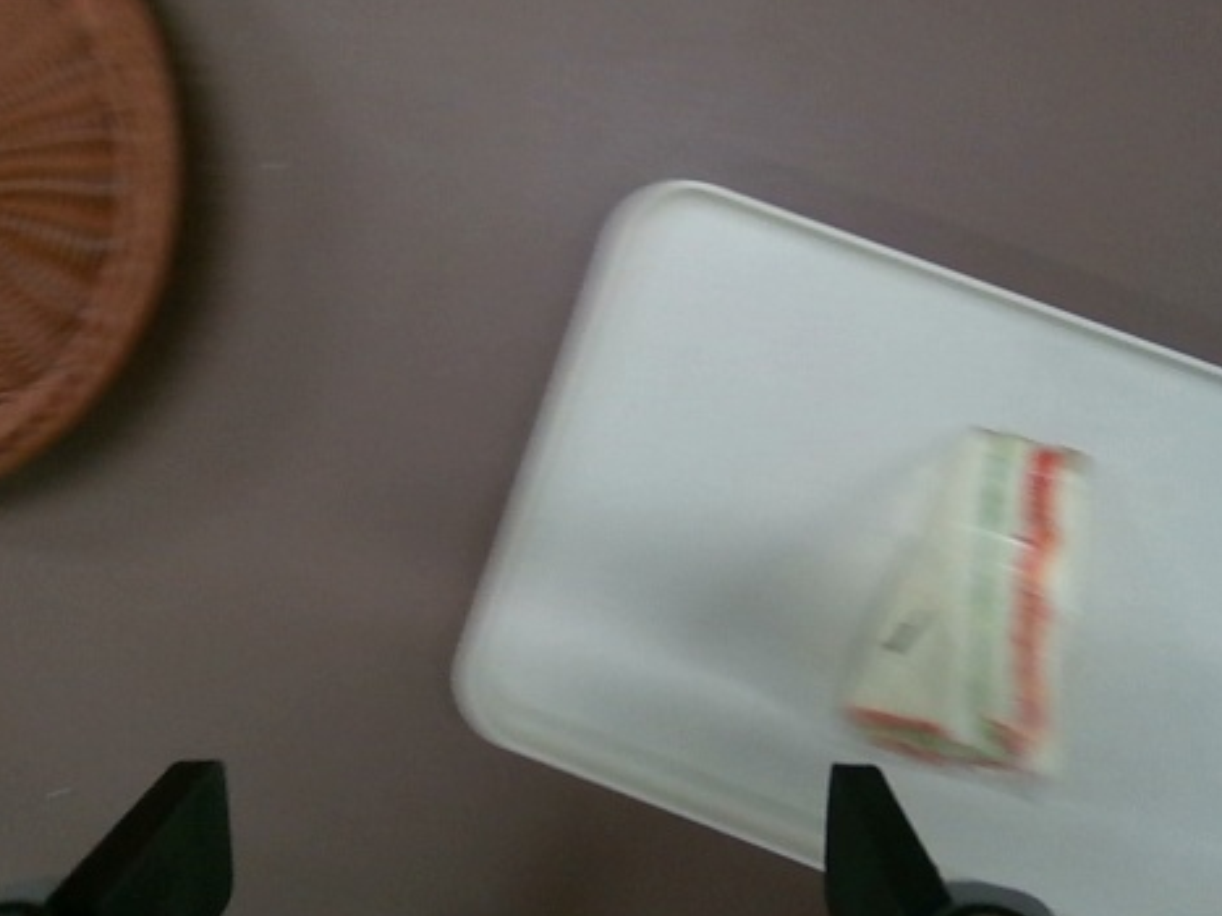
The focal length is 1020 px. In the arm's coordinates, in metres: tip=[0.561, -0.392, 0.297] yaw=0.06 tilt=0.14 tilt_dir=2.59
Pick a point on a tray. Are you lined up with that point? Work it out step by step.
Tray: pixel (684, 514)
Going straight down, the gripper lands at: (656, 513)
Offset right in the image: about 0.012 m
Offset up in the image: about 0.000 m
Image right, in the arm's axes = (cos(yaw), sin(yaw)) = (cos(0.06), sin(0.06)) = (0.998, 0.060)
Image up, in the arm's axes = (-sin(yaw), cos(yaw)) = (-0.060, 0.998)
Move = offset right * image right + offset up * image up = 0.012 * (0.998, 0.060) + 0.000 * (-0.060, 0.998) = (0.012, 0.001) m
New position = tip + move = (0.561, -0.392) + (0.012, 0.001) = (0.573, -0.391) m
Distance to move = sqrt(0.012^2 + 0.001^2) = 0.012 m
Lined up (within 0.02 m)? 0.012 < 0.02, so yes
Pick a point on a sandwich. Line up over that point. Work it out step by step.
Sandwich: pixel (987, 637)
Going straight down, the gripper lands at: (656, 513)
Offset right in the image: about 0.128 m
Offset up in the image: about -0.039 m
Image right, in the arm's axes = (cos(yaw), sin(yaw)) = (cos(0.06), sin(0.06)) = (0.998, 0.060)
Image up, in the arm's axes = (-sin(yaw), cos(yaw)) = (-0.060, 0.998)
Move = offset right * image right + offset up * image up = 0.128 * (0.998, 0.060) + (-0.039) * (-0.060, 0.998) = (0.130, -0.031) m
New position = tip + move = (0.561, -0.392) + (0.130, -0.031) = (0.691, -0.423) m
Distance to move = sqrt(0.130^2 + (-0.031)^2) = 0.134 m
Lined up before the move (within 0.02 m)? 0.134 >= 0.02, so no
